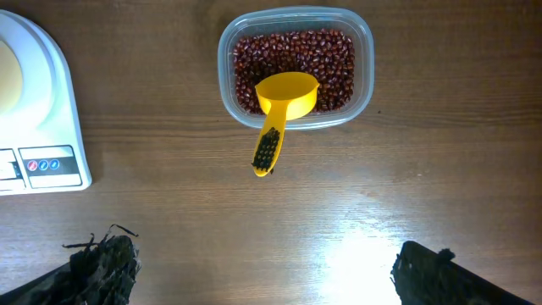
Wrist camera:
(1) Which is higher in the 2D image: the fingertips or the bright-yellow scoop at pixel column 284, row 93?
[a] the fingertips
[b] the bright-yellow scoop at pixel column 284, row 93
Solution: b
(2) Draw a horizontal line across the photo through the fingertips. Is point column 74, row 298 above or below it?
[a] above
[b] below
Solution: b
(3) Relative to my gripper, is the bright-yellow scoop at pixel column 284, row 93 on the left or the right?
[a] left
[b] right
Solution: b
